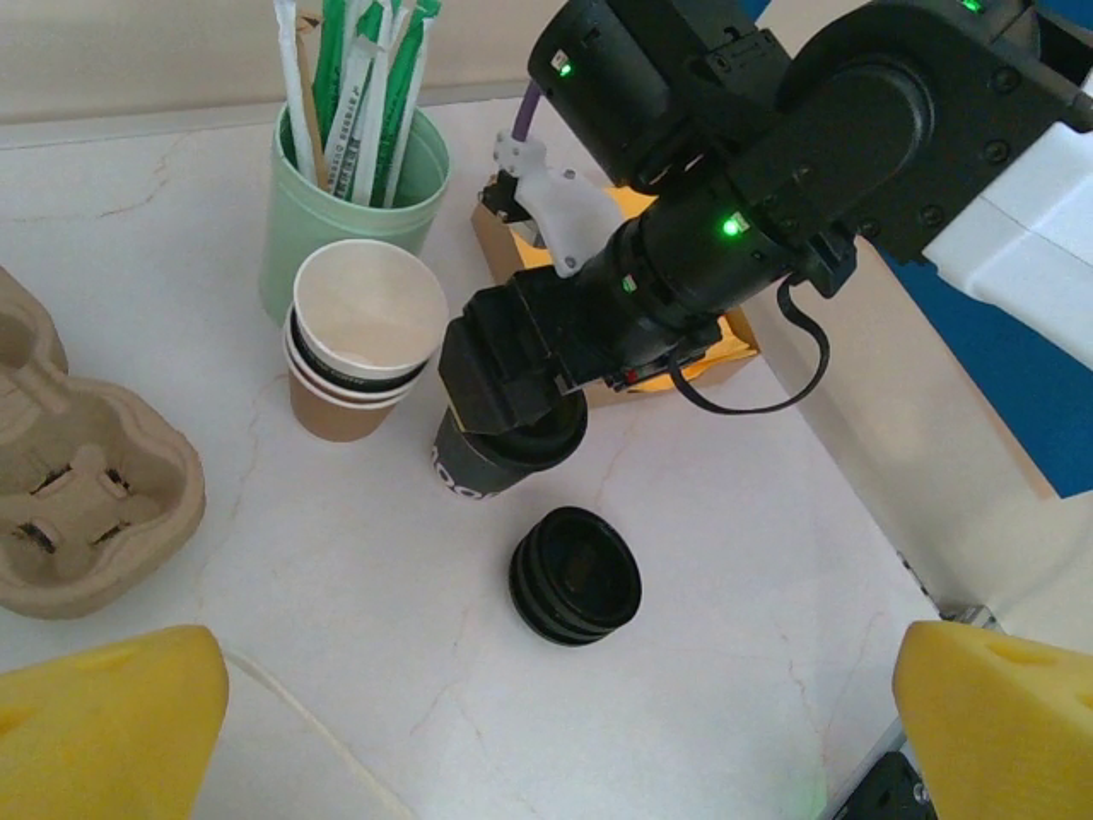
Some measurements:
Seen from behind a backlit sign showing this photo, does the smooth green tumbler near column 318, row 226 appear to the right or left of the loose black lids near column 576, row 573? right
Which sideways nudge to the moulded pulp cup carrier near column 77, row 496 is the risky one with the smooth green tumbler near column 318, row 226 nearby, left or right from the camera's view? right
Viewed upside down, would the moulded pulp cup carrier near column 77, row 496 look higher in the photo than the smooth green tumbler near column 318, row 226? yes
If the moulded pulp cup carrier near column 77, row 496 were moved to the other side of the loose black lids near column 576, row 573, which way would it travel in the picture, left or right? right
